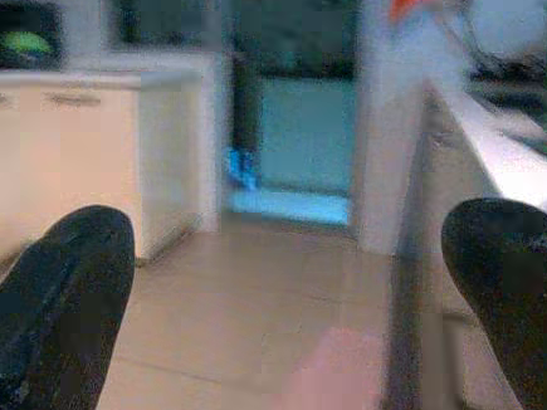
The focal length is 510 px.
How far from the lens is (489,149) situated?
0.61 metres

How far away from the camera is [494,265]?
85 mm

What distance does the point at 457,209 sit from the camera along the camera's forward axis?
97 millimetres

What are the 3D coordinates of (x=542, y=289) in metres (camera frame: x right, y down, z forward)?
(0.039, 0.012, 0.074)

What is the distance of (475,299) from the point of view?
95 millimetres

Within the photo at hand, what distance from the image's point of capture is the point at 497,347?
0.09 m

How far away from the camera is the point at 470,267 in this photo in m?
0.09

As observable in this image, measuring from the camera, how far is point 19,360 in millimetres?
59

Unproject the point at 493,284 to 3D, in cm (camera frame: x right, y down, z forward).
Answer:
(3.7, 1.3, 8.7)

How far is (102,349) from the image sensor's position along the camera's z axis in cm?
8.3

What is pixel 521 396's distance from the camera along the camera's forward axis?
0.09m

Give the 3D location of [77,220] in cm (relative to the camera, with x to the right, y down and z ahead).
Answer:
(-3.5, 0.3, 8.9)
